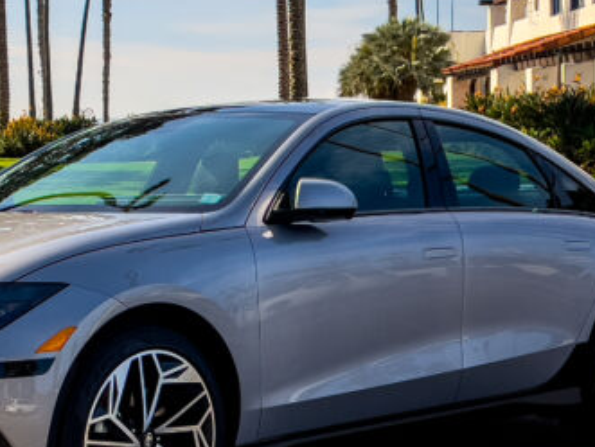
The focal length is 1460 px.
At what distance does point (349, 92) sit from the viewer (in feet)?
212

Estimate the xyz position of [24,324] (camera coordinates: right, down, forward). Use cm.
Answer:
(-86, 32, 458)

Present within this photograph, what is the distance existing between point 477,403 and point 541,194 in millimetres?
1160

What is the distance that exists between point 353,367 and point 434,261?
650 millimetres

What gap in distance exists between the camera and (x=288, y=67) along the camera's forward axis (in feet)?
141

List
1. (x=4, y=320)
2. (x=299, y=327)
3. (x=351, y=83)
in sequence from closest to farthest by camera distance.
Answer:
(x=4, y=320)
(x=299, y=327)
(x=351, y=83)

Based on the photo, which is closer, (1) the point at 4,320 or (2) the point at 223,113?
(1) the point at 4,320

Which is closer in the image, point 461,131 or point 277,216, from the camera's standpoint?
point 277,216

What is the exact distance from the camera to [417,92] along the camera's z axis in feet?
194

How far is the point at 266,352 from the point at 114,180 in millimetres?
1098

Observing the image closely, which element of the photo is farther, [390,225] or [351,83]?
[351,83]

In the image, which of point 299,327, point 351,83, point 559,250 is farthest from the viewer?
point 351,83

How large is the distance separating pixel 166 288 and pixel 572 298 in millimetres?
2458

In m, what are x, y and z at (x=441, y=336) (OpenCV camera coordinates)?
(0.59, 0.47, 6.07)

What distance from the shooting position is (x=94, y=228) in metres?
5.13

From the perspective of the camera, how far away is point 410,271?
5930 millimetres

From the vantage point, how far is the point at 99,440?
4.76m

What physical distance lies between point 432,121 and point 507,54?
4333 cm

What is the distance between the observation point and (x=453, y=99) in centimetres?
5757

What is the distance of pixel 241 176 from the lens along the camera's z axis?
18.5ft

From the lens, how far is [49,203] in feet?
19.4

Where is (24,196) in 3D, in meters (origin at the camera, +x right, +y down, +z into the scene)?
(-1.15, -0.11, 6.08)

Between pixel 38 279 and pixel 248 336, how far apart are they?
0.89 m
